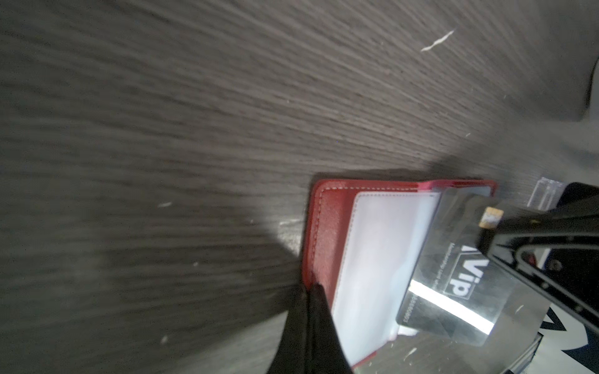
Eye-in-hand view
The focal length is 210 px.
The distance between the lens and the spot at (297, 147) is 2.9 in.
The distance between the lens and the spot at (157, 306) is 2.6 in.
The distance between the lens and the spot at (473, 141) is 5.0 in.
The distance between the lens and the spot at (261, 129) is 2.6 in.
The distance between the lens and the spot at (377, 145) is 3.6 in.
